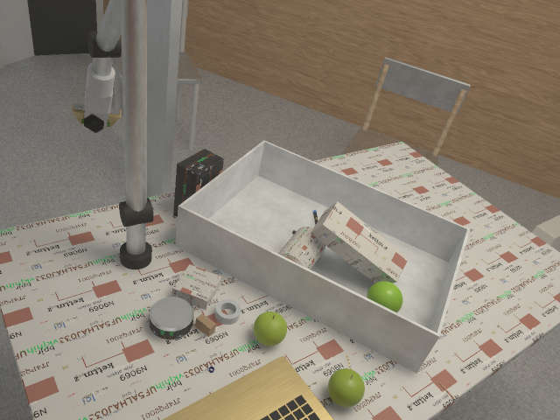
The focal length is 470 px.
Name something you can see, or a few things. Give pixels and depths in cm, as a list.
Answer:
- box (360, 244): 106.0 cm
- charger (94, 123): 115.6 cm
- block (205, 325): 91.9 cm

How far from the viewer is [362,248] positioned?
1059 mm

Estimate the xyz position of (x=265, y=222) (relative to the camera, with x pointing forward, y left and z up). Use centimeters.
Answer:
(124.1, 3.8, -3.3)

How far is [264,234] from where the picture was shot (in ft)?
3.941

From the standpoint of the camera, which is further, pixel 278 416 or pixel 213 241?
pixel 213 241

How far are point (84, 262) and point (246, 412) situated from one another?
0.483m

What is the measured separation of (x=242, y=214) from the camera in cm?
124.8

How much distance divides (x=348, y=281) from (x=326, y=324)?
0.504ft

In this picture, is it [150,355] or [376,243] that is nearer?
[150,355]

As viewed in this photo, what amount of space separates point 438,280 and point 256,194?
535 mm

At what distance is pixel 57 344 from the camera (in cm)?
85.7

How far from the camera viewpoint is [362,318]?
952 millimetres

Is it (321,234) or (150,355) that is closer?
(150,355)

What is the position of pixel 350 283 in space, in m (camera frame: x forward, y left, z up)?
(1.123, -0.168, -0.174)

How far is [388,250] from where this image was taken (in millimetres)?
1080

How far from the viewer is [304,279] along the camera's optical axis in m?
0.974

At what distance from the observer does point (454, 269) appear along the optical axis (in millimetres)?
1066

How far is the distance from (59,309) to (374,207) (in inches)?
31.52
